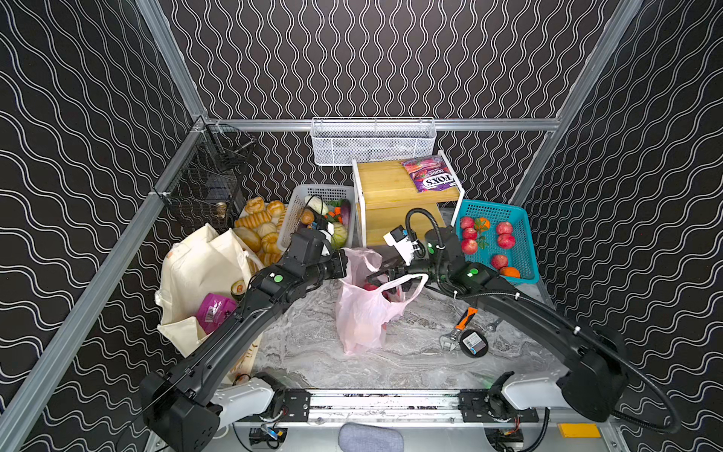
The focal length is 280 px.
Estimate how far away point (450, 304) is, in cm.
95.7
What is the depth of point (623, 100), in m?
0.72
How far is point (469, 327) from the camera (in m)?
0.90
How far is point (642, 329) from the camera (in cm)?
65.2
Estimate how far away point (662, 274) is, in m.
0.61
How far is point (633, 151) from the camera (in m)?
0.69
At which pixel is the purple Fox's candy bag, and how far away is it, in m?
(431, 173), 0.819 m
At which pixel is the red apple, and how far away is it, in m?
(505, 241), 1.058 m
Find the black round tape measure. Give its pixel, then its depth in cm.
(473, 344), 84.8 cm
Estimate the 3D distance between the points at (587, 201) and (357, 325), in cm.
76.4
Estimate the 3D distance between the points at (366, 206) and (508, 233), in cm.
64.4
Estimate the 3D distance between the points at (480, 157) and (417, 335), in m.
0.70
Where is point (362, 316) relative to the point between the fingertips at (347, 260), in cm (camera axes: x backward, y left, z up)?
6.1, -4.1, -13.6
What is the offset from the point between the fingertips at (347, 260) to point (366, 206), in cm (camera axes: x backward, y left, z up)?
-1.1, -5.0, 14.6
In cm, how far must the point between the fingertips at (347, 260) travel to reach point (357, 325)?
17.1
